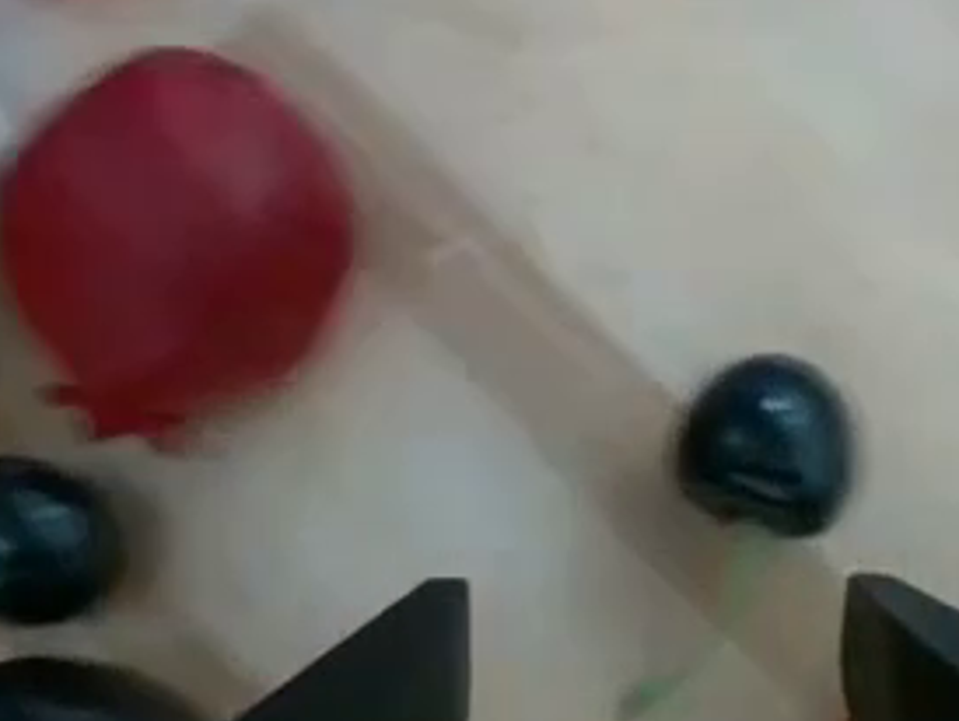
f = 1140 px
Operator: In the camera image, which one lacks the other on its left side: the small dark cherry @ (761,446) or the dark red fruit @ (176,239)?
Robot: the dark red fruit
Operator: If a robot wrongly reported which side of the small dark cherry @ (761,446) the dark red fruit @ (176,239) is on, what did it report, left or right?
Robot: right
